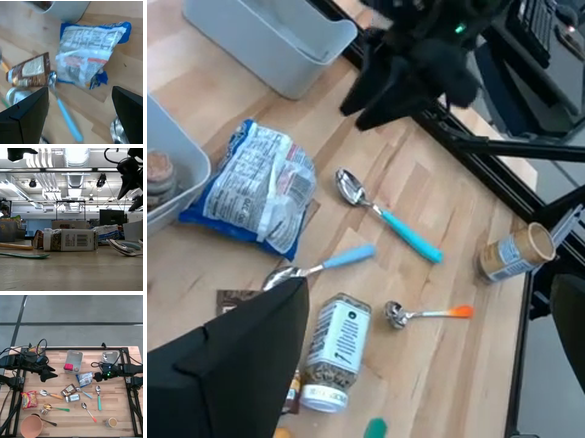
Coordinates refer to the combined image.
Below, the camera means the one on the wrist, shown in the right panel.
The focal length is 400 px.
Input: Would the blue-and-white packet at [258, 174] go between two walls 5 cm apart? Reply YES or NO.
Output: NO
